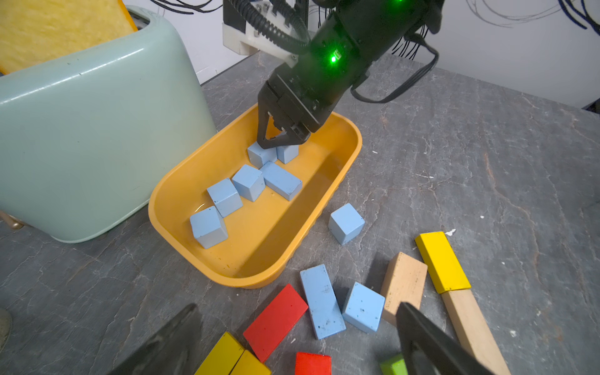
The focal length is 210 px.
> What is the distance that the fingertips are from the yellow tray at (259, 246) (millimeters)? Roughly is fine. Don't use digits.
one hundred sixty-five millimetres
